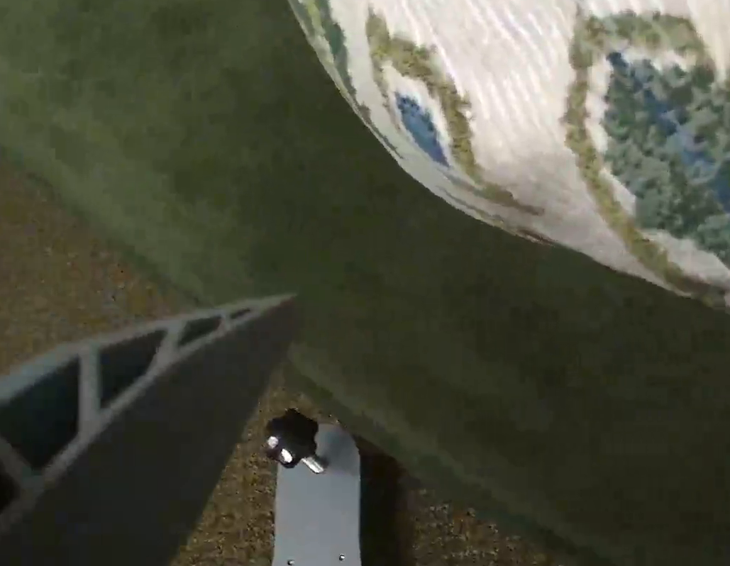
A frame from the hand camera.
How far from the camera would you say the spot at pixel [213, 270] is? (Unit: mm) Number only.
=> 562
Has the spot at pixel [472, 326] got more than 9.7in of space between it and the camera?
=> Yes
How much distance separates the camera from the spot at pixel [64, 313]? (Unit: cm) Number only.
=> 122.0
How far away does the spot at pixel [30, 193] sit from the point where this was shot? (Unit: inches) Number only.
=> 54.7
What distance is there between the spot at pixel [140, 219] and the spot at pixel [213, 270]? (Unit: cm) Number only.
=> 9.9
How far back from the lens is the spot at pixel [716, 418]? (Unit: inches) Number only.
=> 14.1
